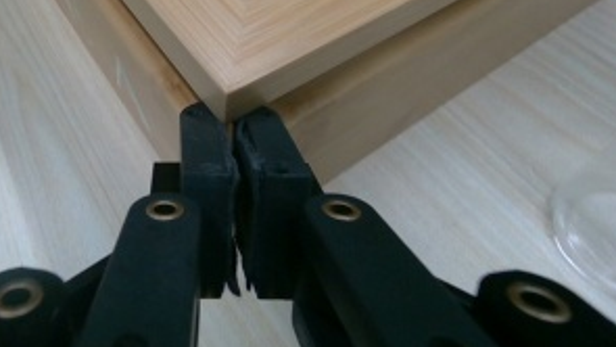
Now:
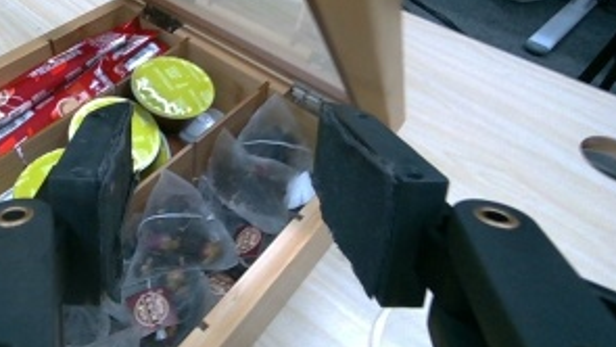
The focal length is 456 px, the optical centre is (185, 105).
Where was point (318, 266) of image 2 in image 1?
[537, 44]
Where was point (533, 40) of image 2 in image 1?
out of view
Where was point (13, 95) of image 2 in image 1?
out of view
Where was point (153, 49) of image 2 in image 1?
out of view
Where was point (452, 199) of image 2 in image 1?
out of view
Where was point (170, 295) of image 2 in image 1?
out of view
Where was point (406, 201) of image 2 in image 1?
on the gripper
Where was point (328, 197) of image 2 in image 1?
on the gripper
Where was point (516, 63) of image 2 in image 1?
out of view
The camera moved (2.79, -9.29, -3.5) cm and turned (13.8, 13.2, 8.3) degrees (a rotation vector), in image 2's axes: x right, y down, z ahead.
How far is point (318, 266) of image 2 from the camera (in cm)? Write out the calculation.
Match in image 1: (537, 44)
Lens distortion: small
With the camera's turn undone = (537, 44) rotated by (-13.8, -13.2, -8.3) degrees = (386, 119)
Disparity in y = 119 - 266 = -147 px
Pixels from centre = 119 - 105 = 14 px
Depth = (focal length * move down - pixels from centre * move ahead) / disparity = (456 * (-9.29) - 14 * (-3.5)) / (-147) = (-4236.24 - (-49)) / (-147) = -4187.24 / (-147) = 28.5 cm
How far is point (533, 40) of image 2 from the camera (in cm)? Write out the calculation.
Match in image 1: out of view, so can't triangulate
Estimated depth ≈ 147.4 cm
